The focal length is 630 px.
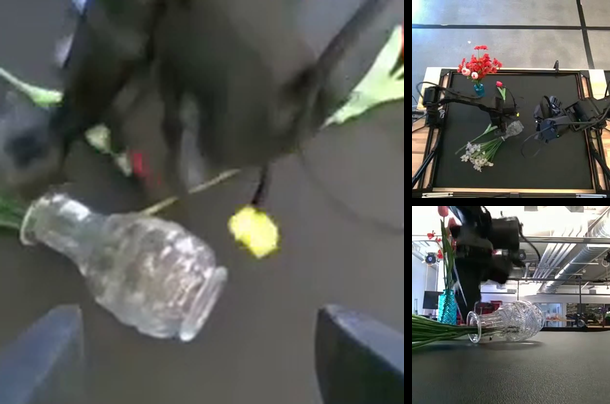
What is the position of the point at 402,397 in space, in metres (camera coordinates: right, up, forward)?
(0.025, -0.024, 0.079)

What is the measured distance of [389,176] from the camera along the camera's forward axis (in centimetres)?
51.4

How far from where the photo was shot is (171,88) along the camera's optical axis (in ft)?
0.90

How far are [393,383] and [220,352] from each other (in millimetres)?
374

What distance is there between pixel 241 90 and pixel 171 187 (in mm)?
112

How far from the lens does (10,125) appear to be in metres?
0.33

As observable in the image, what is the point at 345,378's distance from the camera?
94 millimetres

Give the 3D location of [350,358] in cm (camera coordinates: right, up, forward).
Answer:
(2.1, -2.3, 9.3)

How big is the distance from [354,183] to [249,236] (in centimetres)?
9.9

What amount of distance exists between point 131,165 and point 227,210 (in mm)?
81

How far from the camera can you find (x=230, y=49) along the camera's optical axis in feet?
0.80

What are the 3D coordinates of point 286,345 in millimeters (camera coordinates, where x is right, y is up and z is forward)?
(59, -102, 453)

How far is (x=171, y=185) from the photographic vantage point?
34.5cm

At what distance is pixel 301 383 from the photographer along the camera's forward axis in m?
0.45

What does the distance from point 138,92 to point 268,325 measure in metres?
0.21

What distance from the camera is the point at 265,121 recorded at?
0.26 metres

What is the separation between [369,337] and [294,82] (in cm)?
17.0

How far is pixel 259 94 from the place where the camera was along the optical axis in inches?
9.72
